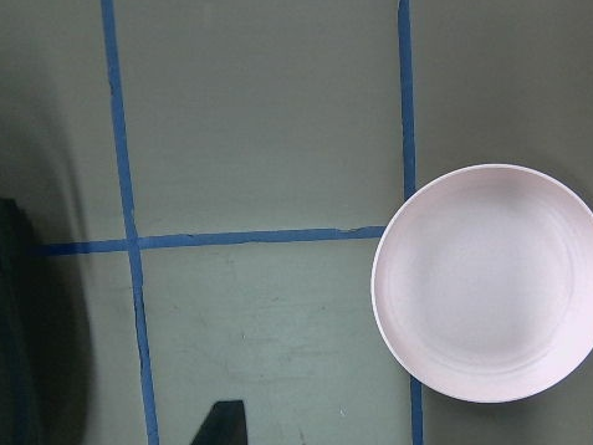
1. I need the distance from the fingertips to the plate at pixel [494, 272]. Use a full sentence.
The straight-line distance between the gripper tips and the plate at pixel [494, 272] is 353 mm.
